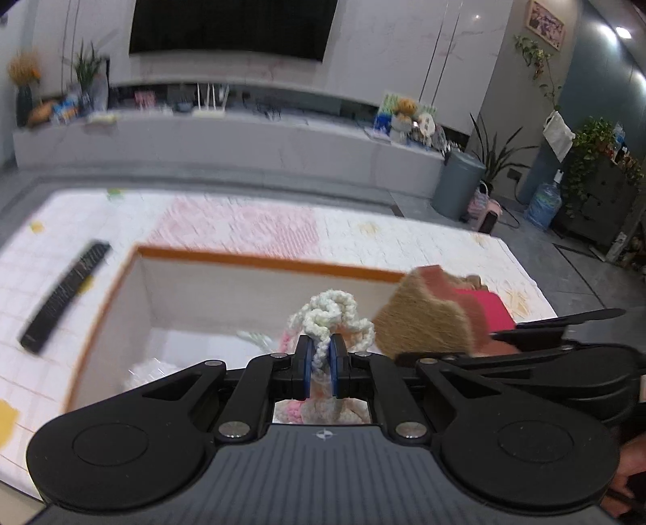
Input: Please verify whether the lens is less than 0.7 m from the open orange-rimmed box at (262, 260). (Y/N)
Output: Y
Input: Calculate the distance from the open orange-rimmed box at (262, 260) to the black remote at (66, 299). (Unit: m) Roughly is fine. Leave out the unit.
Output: 0.3
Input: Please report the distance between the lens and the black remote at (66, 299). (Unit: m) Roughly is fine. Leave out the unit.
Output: 0.3
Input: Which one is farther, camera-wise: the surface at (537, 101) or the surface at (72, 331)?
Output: surface at (537, 101)
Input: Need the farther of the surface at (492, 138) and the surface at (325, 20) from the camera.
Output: surface at (492, 138)
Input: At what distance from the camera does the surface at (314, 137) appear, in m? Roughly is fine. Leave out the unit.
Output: 1.6
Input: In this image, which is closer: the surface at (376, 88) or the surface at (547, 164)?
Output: surface at (376, 88)
